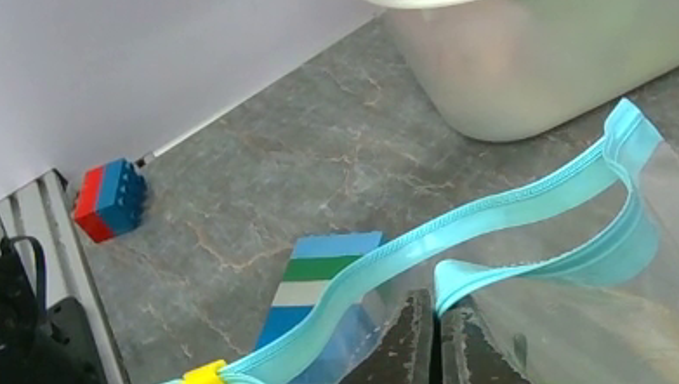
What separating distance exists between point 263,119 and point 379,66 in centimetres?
11.6

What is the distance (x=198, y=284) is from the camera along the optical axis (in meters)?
0.579

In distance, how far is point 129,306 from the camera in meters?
0.594

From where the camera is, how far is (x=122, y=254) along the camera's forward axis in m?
0.645

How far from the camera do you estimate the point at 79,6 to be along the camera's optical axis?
72.7cm

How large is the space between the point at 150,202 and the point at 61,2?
0.658 feet

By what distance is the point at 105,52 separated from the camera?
756 millimetres

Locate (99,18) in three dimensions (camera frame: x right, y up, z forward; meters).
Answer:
(-0.218, 0.160, 0.739)

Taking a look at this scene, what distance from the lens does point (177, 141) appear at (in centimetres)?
76.8

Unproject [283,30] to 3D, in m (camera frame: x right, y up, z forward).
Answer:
(-0.055, 0.169, 0.812)

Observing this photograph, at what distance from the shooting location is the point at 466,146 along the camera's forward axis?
0.567 m

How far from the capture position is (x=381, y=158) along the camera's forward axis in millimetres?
597

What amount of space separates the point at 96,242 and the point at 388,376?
0.611 metres

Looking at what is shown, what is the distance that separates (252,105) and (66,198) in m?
0.195

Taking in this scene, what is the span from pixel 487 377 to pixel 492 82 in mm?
420

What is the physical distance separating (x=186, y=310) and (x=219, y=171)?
0.504 feet

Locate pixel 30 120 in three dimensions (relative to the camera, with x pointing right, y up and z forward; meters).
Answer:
(-0.289, 0.067, 0.761)

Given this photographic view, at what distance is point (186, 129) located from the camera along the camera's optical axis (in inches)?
32.21
